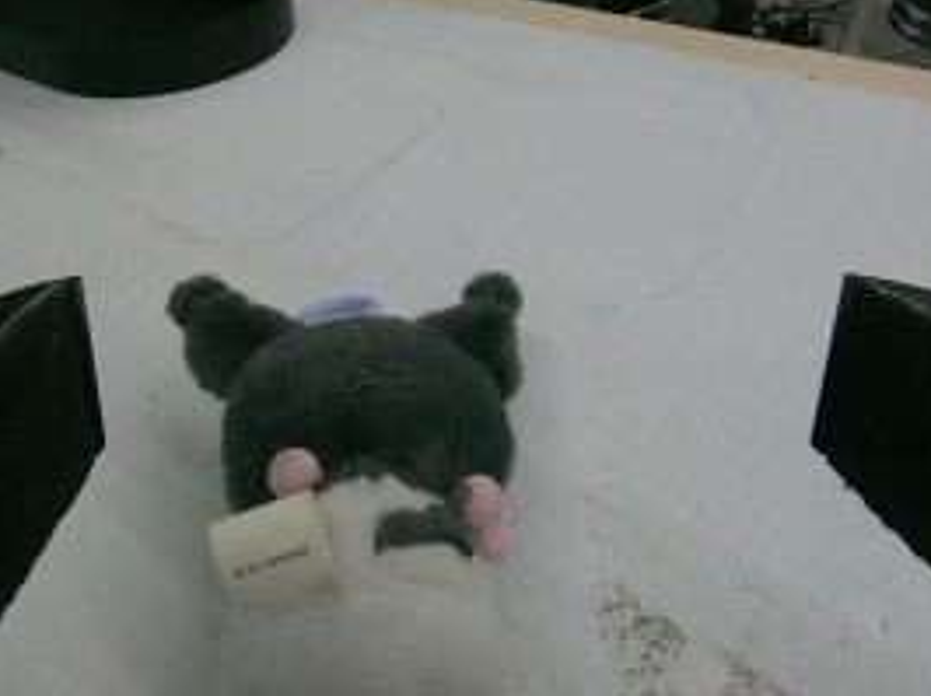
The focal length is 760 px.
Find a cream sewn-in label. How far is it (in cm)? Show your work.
Location: (267, 543)
Endpoints: (223, 574), (326, 540)
Size in pixels = √((326 - 223)² + (574 - 540)²) = 108 px
Actual size ≈ 1.7 cm
Depth = focal length × actual size / size in pixels = 760 × 1.7 / 108 = 12.0 cm
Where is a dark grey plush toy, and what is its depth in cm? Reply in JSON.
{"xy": [376, 393], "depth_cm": 15.1}
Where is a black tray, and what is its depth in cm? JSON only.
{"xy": [103, 8], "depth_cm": 48.9}
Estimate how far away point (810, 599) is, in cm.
16.2
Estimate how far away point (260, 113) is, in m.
0.36
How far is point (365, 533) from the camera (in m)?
0.13
